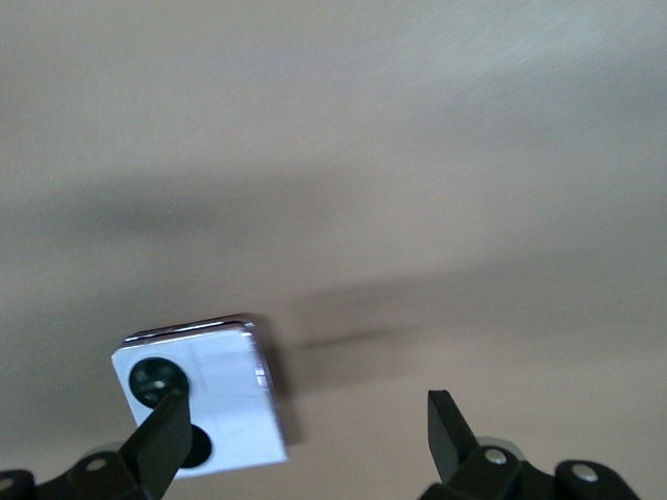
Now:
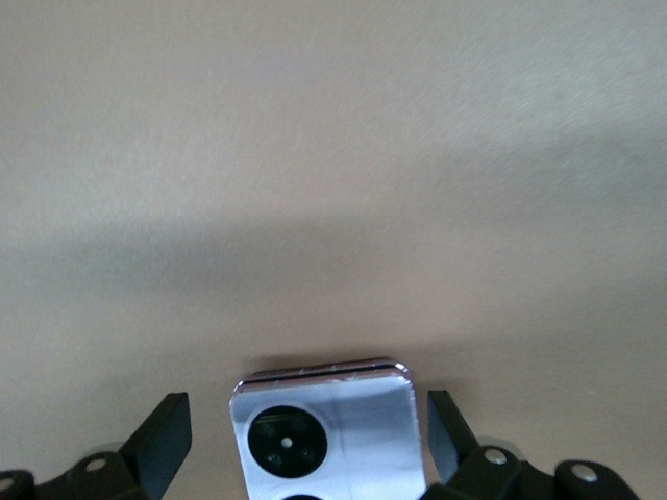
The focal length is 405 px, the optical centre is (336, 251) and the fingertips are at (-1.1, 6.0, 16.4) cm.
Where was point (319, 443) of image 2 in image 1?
[184, 385]
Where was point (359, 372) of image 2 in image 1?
[211, 328]
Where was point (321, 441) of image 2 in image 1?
[185, 383]
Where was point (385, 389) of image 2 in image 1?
[230, 340]
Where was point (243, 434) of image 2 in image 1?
[125, 380]
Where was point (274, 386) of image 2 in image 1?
[145, 343]
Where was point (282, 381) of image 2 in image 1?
[152, 339]
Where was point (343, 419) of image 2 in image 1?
[201, 365]
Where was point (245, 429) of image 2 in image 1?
[126, 376]
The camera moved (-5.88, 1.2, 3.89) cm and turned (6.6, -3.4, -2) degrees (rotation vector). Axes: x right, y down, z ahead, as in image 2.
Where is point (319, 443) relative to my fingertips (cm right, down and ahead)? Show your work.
In image 1: (184, 385)
Lens distortion: small
Corrected for the turn = (184, 385) rotated by (-6.6, 3.4, 2) degrees = (199, 430)
Disparity in x = 199 − 319 = -120 px
Pixels from centre = 199 − 336 = -137 px
Depth = (focal length × move right − pixels from centre × move ahead) / disparity = (405 × (-5.88) − (-137) × 3.89) / (-120) = (-2381.4 − (-532.93)) / (-120) = -1848.47 / (-120) = 15.4 cm
Right of the camera = (x − centre x) × depth / focal length = (319 − 336) × 15.4 / 405 = -0.6 cm
Down from the camera = (y − centre y) × depth / focal length = (443 − 251) × 15.4 / 405 = 7.3 cm
Offset = (right, down, depth) − fingertips = (-0.6, 7.3, 15.4) − (-1.1, 6.0, 16.4) = (0.5, 1.3, -1.0) cm
Between the fingers? maybe
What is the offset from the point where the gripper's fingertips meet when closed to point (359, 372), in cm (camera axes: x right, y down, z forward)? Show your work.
In image 1: (211, 328)
Lens distortion: small
Corrected for the turn = (211, 328) rotated by (-6.6, 3.4, 2) degrees = (230, 372)
Disparity in x = 230 − 359 = -129 px
Pixels from centre = 230 − 336 = -106 px
Depth = (focal length × move right − pixels from centre × move ahead) / disparity = (405 × (-5.88) − (-106) × 3.89) / (-129) = (-2381.4 − (-412.34)) / (-129) = -1969.06 / (-129) = 15.3 cm
Right of the camera = (x − centre x) × depth / focal length = (359 − 336) × 15.3 / 405 = 0.9 cm
Down from the camera = (y − centre y) × depth / focal length = (372 − 251) × 15.3 / 405 = 4.6 cm
Offset = (right, down, depth) − fingertips = (0.9, 4.6, 15.3) − (-1.1, 6.0, 16.4) = (2.0, -1.4, -1.1) cm
Between the fingers? maybe
